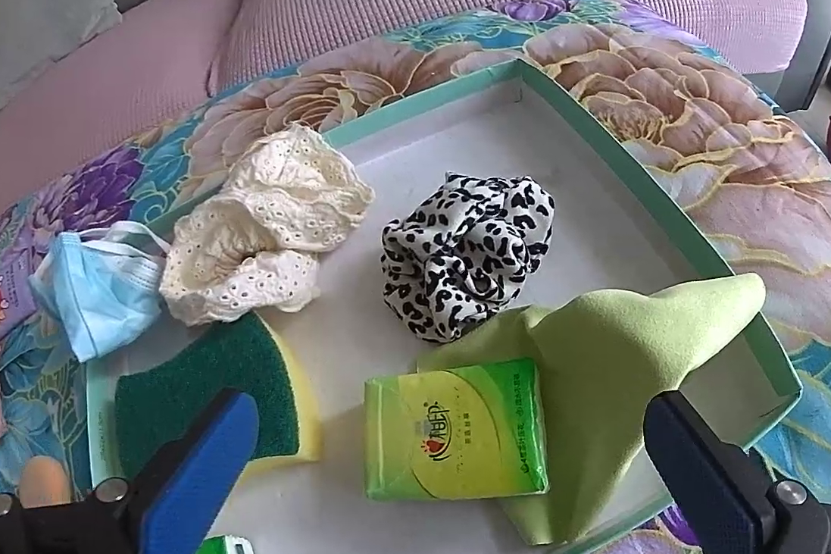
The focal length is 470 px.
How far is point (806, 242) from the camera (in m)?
0.18
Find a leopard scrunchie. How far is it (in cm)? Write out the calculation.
Position in the image: (470, 260)
Edges: (392, 310), (541, 187)
Size in pixels = sqrt((541 - 392)^2 + (310 - 187)^2) = 193 px
Physical size ≈ 8.4 cm
Distance from the camera = focal length * physical size / size in pixels = 470 * 8.4 / 193 = 20.5 cm
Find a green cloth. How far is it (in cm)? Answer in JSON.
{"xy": [620, 357], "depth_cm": 13.4}
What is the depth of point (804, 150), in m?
0.22
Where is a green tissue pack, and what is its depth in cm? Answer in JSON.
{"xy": [457, 428], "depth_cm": 14.9}
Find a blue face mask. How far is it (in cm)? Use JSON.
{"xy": [94, 296], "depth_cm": 18.1}
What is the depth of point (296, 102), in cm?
32.6
